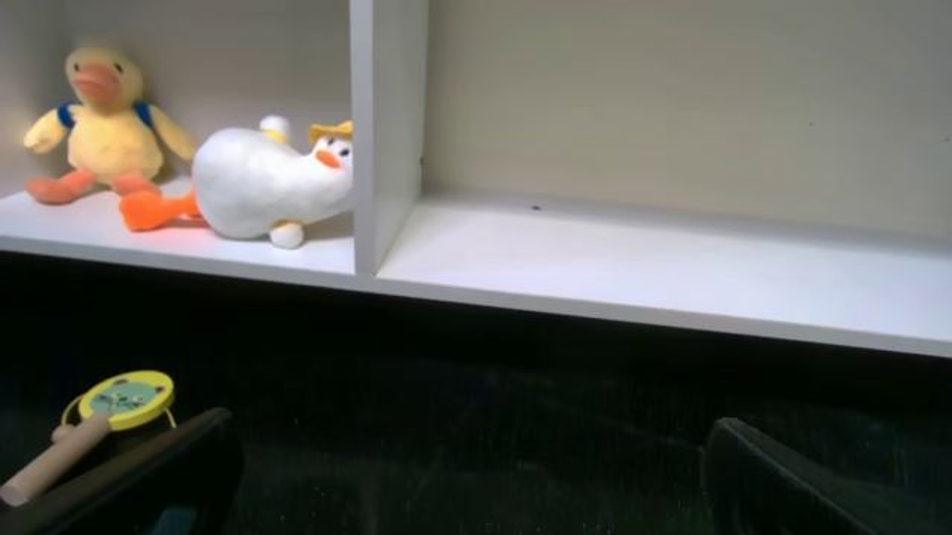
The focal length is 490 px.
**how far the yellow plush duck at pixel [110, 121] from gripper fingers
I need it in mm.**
432 mm

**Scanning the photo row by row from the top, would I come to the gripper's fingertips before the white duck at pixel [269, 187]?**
No

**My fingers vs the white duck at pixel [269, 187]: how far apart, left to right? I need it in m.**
Left 0.145 m

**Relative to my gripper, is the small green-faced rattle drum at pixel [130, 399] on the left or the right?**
Left

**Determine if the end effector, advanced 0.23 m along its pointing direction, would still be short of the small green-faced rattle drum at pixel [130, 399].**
No

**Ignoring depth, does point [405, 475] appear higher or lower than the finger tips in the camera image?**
Lower

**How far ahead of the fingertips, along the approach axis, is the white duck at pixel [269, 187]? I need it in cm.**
21.2 cm

